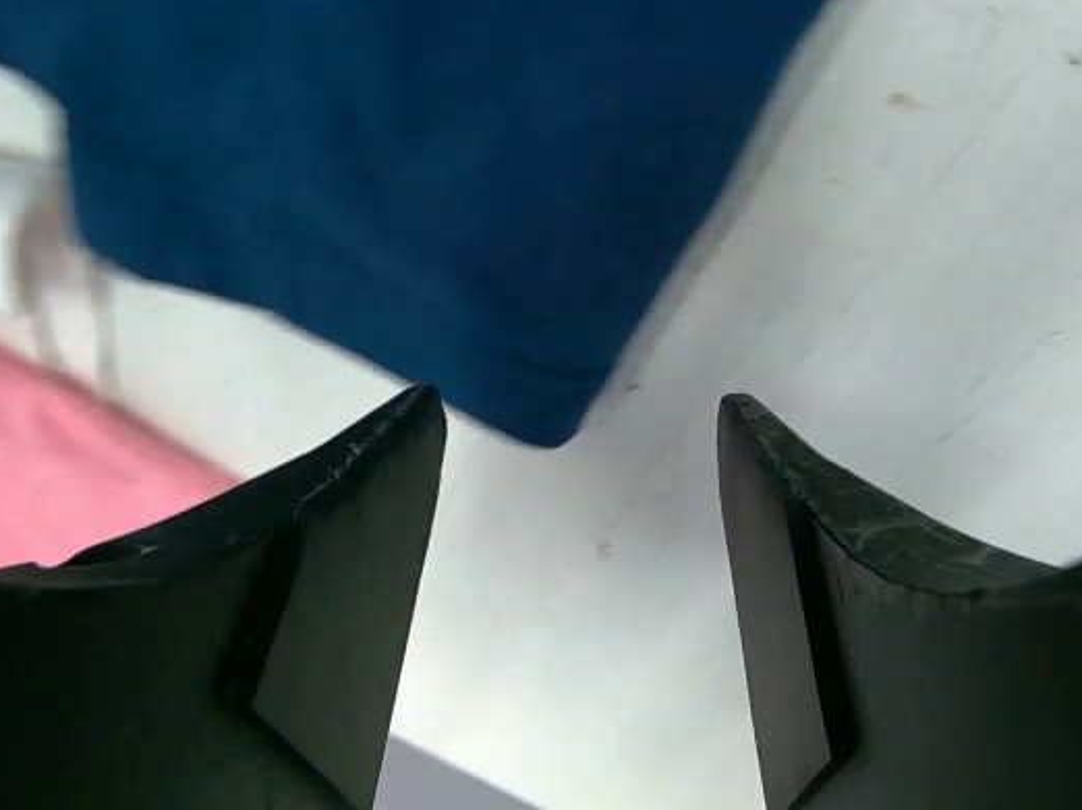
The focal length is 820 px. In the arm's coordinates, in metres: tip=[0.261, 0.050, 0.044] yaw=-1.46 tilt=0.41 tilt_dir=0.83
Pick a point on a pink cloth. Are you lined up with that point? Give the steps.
Pink cloth: at (63, 473)
Spot straight below the gripper: (616, 333)
Gap right in the picture ≈ -0.172 m
Gap up in the picture ≈ -0.077 m
Picture right, in the arm's axes = (cos(yaw), sin(yaw)) = (cos(-1.46), sin(-1.46)) = (0.111, -0.994)
Picture up, in the arm's axes = (-sin(yaw), cos(yaw)) = (0.994, 0.111)
Move = gap right × picture right + gap up × picture up = -0.172 × (0.111, -0.994) + (-0.077) × (0.994, 0.111) = (-0.096, 0.162) m
New position = tip + move = (0.261, 0.050) + (-0.096, 0.162) = (0.165, 0.212) m
Distance to move = √((-0.096)² + 0.162²) = 0.188 m
Lined up (within 0.02 m)? 0.188 ≥ 0.02, so no
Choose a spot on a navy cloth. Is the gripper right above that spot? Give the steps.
Navy cloth: at (411, 85)
Spot straight below the gripper: (616, 333)
Gap right in the picture ≈ -0.040 m
Gap up in the picture ≈ 0.050 m
Picture right, in the arm's axes = (cos(yaw), sin(yaw)) = (cos(-1.46), sin(-1.46)) = (0.111, -0.994)
Picture up, in the arm's axes = (-sin(yaw), cos(yaw)) = (0.994, 0.111)
Move = gap right × picture right + gap up × picture up = -0.040 × (0.111, -0.994) + 0.050 × (0.994, 0.111) = (0.045, 0.045) m
New position = tip + move = (0.261, 0.050) + (0.045, 0.045) = (0.306, 0.095) m
Distance to move = √(0.045² + 0.045²) = 0.064 m
Lined up (within 0.02 m)? 0.064 ≥ 0.02, so no
